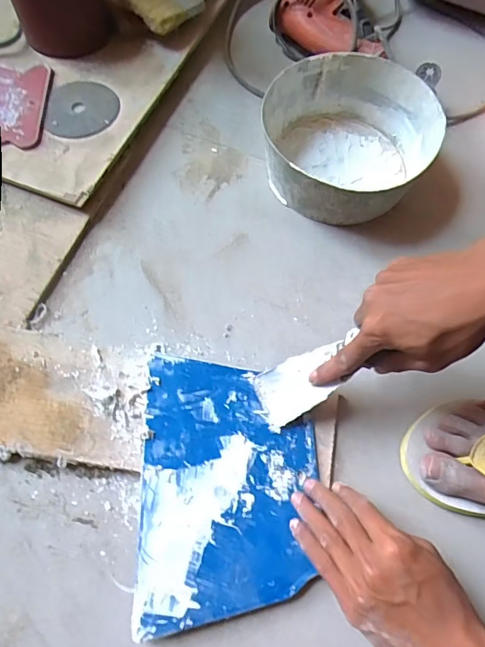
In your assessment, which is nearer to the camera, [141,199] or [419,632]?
[419,632]

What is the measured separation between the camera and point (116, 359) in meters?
0.41

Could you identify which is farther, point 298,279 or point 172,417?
point 298,279

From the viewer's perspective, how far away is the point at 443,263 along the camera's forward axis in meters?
0.32

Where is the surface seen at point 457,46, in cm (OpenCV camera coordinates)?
(30.9, -39.7, 64.4)

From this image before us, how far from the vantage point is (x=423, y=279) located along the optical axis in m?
0.32

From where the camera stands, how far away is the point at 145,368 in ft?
1.35

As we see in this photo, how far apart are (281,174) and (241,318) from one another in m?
0.16

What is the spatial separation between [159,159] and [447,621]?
1.671 feet

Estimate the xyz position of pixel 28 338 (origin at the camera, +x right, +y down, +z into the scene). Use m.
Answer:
(-0.199, 0.014, 0.416)

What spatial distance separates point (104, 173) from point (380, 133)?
0.34 meters

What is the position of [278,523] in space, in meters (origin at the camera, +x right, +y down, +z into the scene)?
(0.030, 0.164, 0.368)

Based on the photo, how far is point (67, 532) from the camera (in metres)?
0.37

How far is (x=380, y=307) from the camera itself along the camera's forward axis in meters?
0.32

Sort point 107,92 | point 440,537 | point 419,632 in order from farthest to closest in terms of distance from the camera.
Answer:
point 107,92 > point 440,537 > point 419,632

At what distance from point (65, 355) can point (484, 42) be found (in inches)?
27.96

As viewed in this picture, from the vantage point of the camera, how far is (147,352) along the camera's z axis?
419mm

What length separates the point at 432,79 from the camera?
0.56 m

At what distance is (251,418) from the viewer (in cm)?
40.0

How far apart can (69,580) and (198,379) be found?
0.619ft

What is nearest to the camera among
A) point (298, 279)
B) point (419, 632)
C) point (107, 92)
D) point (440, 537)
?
point (419, 632)

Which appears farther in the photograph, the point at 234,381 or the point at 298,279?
the point at 298,279

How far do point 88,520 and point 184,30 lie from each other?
57.5cm
